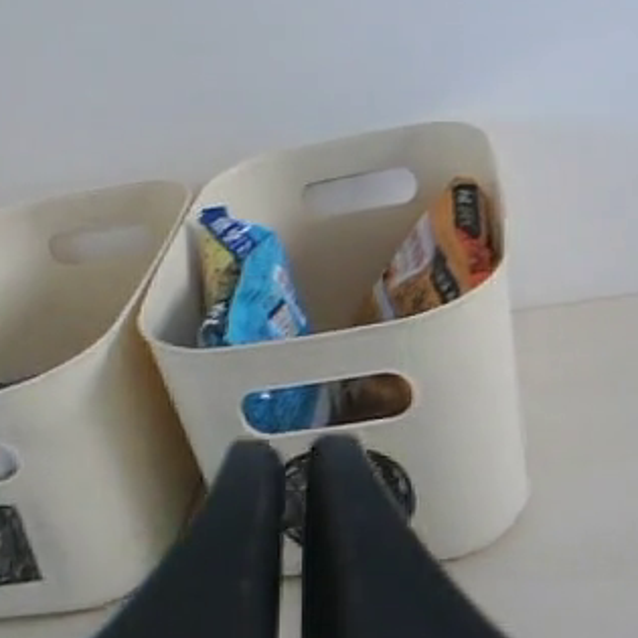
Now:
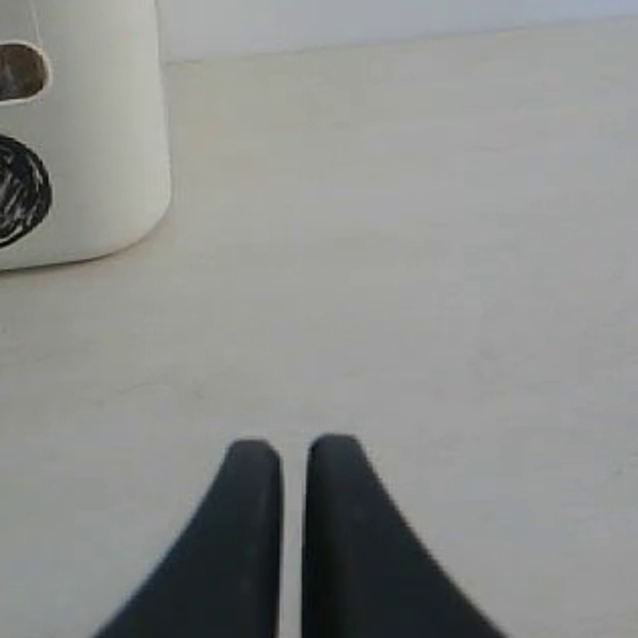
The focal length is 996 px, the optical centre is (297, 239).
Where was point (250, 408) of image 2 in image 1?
out of view
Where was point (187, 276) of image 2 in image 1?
[554, 585]
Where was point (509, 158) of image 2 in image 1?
out of view
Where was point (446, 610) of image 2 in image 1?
on the gripper
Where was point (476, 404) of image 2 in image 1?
out of view
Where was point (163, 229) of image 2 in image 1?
[521, 522]
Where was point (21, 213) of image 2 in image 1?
hidden
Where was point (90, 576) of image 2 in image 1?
out of view
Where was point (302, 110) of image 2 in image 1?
out of view
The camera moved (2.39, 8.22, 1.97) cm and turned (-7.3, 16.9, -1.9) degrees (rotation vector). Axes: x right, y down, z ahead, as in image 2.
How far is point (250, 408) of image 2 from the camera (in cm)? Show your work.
Same point in image 1: out of view, so can't triangulate
Depth by eye ≈ 39.3 cm
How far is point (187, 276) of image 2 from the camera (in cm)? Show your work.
Same point in image 1: (554, 585)
Lens distortion: small
With the camera's turn undone = (554, 585) rotated by (7.3, -16.9, 1.9) degrees = (242, 443)
Disparity in y = 443 - 276 = 167 px
Pixels from centre = 443 - 239 = 204 px
Depth = (focal length × move down - pixels from centre × move ahead) / disparity = (996 × 8.22 - 204 × 1.97) / 167 = (8187.12 - 401.88) / 167 = 7785.24 / 167 = 46.6 cm
